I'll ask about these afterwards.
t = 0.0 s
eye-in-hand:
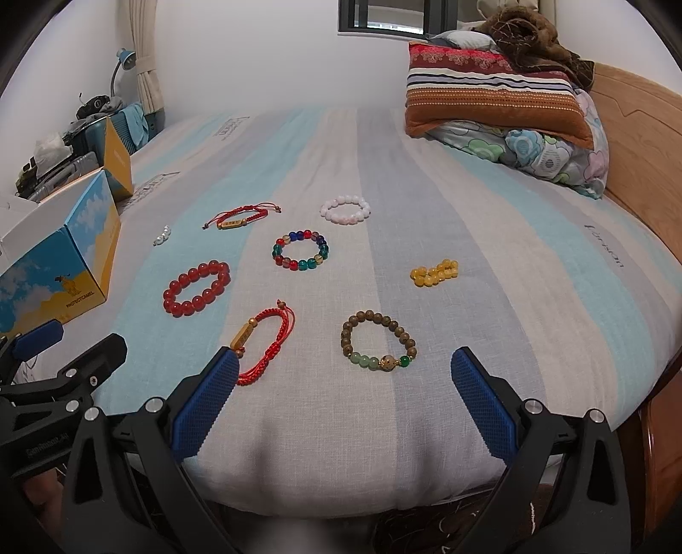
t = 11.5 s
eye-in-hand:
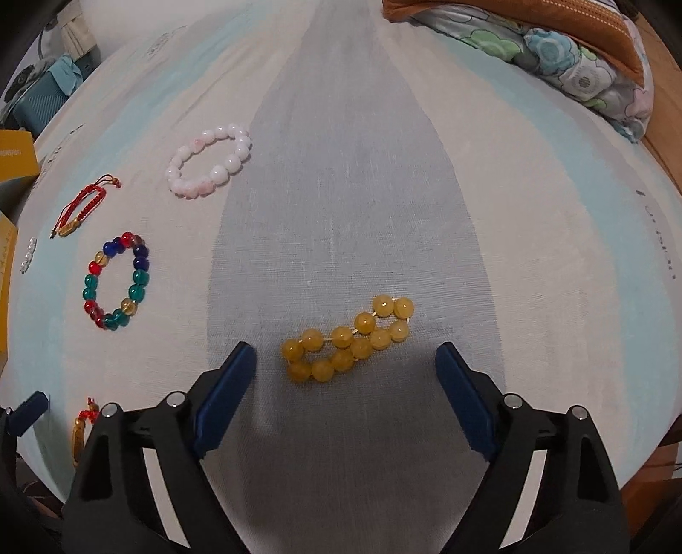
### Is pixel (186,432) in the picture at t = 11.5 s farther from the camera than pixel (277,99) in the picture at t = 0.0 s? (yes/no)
No.

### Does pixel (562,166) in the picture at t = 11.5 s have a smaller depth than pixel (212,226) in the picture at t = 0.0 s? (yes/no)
Yes.

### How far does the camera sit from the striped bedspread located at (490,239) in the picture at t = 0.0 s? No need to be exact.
0.34 m.

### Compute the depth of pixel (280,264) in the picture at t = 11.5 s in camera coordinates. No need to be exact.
0.13 m.

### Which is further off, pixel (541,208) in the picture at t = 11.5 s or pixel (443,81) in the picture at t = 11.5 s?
Pixel (443,81) in the picture at t = 11.5 s.

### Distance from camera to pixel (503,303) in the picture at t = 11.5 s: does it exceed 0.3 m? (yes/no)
No.

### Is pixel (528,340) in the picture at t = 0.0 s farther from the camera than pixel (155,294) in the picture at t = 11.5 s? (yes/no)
Yes.

